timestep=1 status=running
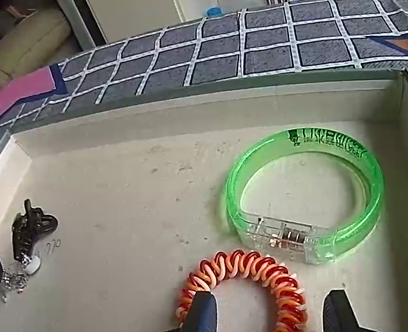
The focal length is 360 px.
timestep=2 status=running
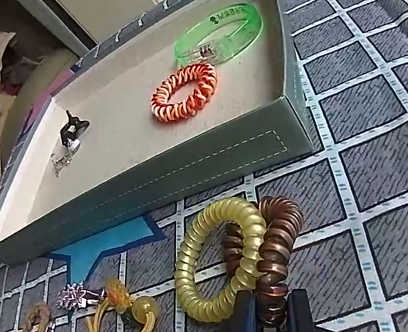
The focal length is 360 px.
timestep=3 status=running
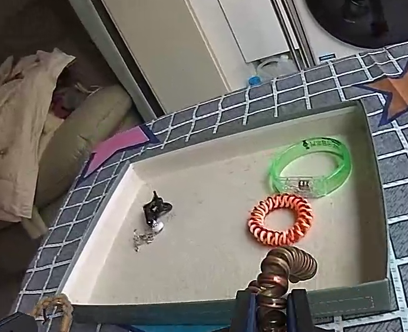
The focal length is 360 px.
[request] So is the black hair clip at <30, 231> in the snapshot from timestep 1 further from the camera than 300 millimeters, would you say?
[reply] nope
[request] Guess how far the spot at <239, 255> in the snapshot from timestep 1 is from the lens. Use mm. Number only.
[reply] 153
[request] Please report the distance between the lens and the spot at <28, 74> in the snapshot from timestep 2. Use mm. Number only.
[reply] 1155
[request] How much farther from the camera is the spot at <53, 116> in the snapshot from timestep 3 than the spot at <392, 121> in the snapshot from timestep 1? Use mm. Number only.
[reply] 1033
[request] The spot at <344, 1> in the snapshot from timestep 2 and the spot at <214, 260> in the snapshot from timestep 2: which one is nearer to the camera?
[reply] spot at <214, 260> in the snapshot from timestep 2
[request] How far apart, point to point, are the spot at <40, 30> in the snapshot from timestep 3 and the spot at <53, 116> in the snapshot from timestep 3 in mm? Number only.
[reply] 558
